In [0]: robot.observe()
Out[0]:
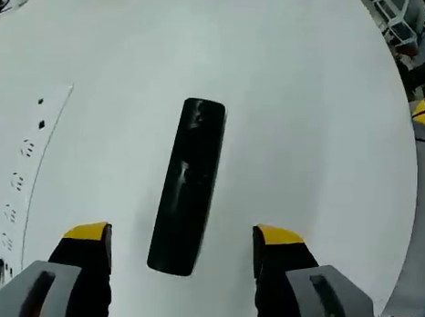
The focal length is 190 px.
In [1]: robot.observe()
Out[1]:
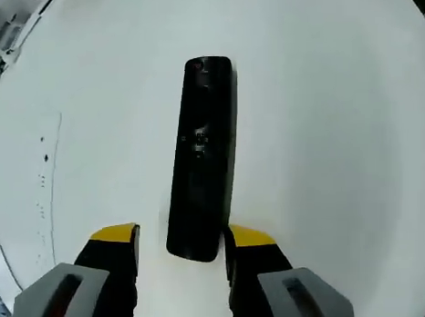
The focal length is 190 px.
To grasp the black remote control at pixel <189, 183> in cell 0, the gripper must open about 1.5 inches.
